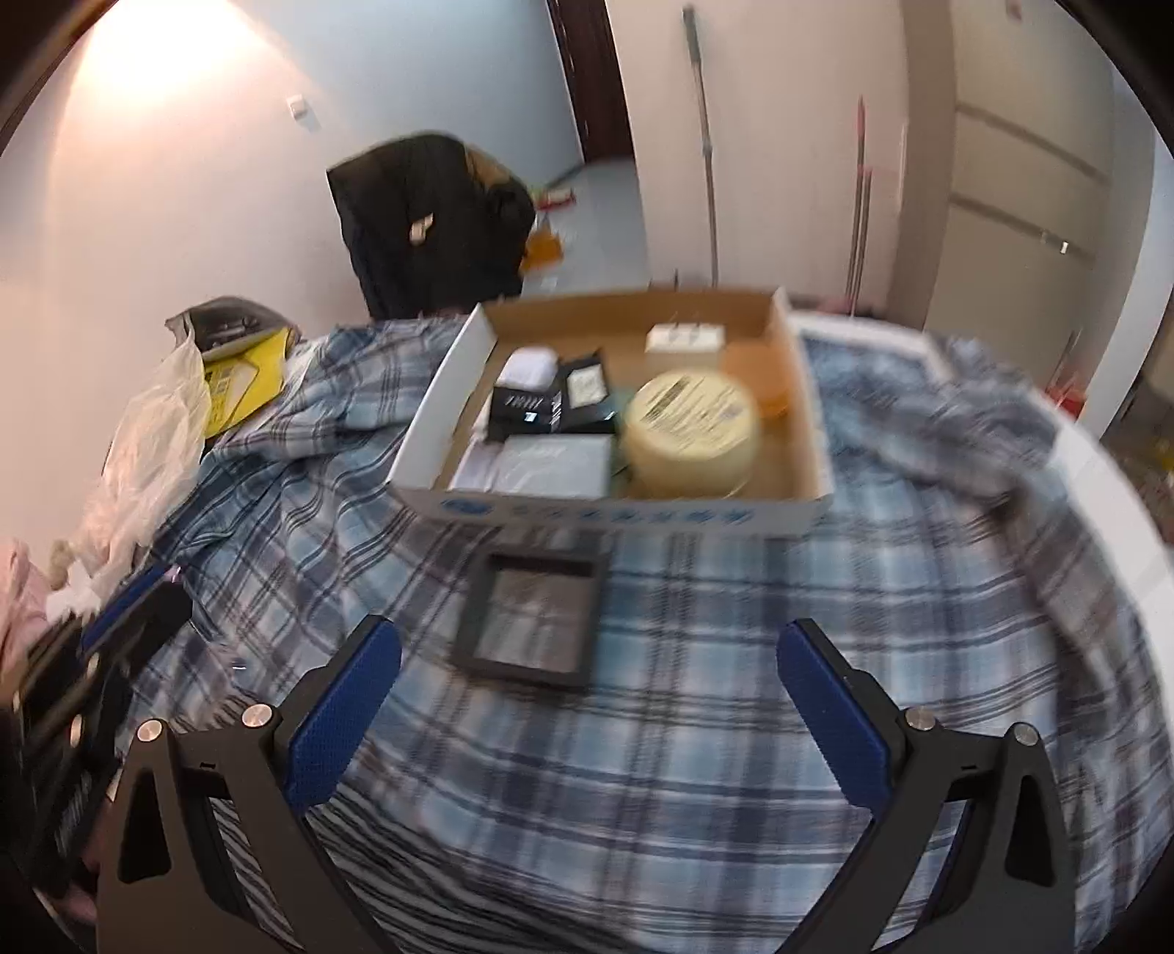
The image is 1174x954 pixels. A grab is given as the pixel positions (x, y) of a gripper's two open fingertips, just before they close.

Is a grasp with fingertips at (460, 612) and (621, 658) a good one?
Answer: Yes

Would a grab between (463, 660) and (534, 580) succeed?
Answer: No

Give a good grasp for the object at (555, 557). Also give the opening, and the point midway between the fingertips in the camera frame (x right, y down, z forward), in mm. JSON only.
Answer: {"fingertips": [[459, 609], [622, 630]], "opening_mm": 88, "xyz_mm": [-25, 65, 218]}

